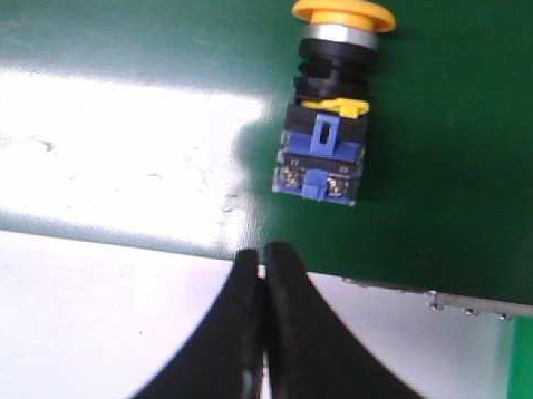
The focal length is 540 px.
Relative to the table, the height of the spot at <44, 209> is 55 millimetres.
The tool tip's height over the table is 151 millimetres.
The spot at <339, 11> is 77 millimetres above the table.
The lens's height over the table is 269 millimetres.
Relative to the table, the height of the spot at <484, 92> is 59 millimetres.
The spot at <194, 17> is 56 millimetres above the table.
